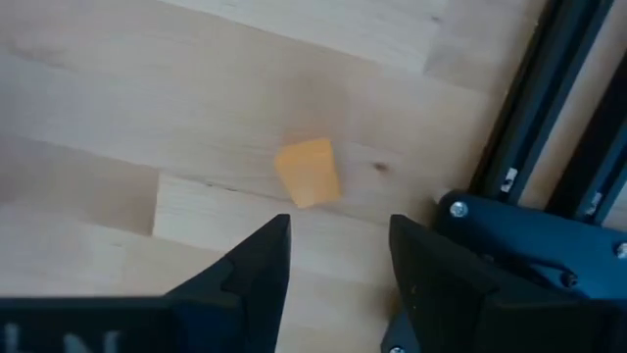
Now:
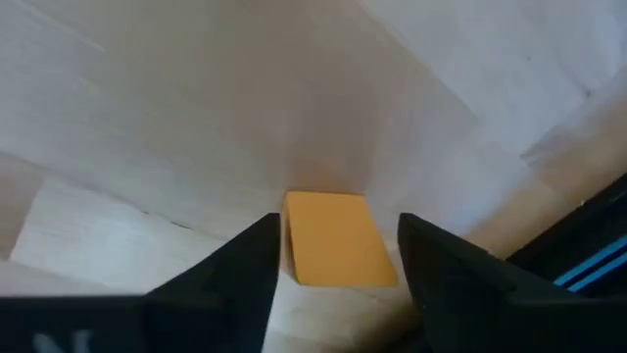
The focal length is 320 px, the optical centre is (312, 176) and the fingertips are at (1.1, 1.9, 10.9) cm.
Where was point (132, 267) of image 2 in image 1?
[213, 228]
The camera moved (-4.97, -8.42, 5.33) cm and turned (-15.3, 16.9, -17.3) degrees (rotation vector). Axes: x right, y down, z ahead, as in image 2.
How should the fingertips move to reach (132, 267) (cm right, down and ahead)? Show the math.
Same point in image 1: (213, 228)
Lens distortion: small
Without the rotation = (213, 228) rotated by (15.3, -16.9, 17.3) degrees = (96, 91)
Parallax in y = 91 − 267 = -176 px
Pixels from centre = 91 − 176 = -85 px
Depth = (focal length × move down − pixels from centre × move ahead) ÷ parallax = (320 × (-8.42) − (-85) × 5.33) ÷ (-176) = (-2694.4 − (-453.05)) ÷ (-176) = -2241.35 ÷ (-176) = 12.7 cm
Right of the camera = (x − centre x) × depth ÷ focal length = (132 − 312) × 12.7 ÷ 320 = -7.1 cm
Down from the camera = (y − centre y) × depth ÷ focal length = (267 − 176) × 12.7 ÷ 320 = 3.6 cm
From the fingertips = (right, down, depth) − fingertips = (-7.1, 3.6, 12.7) − (1.1, 1.9, 10.9) = (-8.2, 1.7, 1.8) cm
Between the fingers? no
